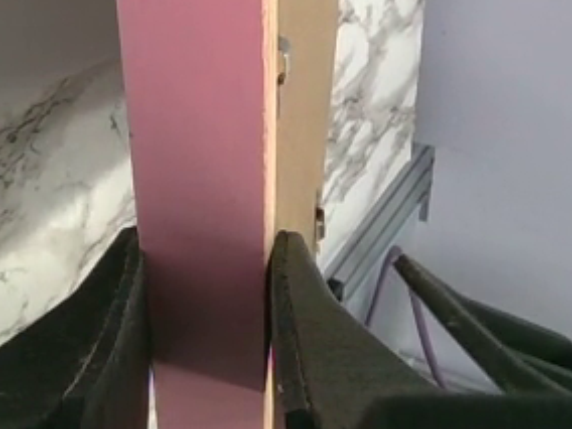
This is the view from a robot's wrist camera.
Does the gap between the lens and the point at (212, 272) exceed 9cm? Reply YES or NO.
YES.
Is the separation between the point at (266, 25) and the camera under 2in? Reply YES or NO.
NO.
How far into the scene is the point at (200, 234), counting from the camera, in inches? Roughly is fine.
5
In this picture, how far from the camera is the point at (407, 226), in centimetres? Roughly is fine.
80
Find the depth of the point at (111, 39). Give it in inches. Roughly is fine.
12
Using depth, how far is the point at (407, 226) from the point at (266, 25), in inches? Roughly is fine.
28
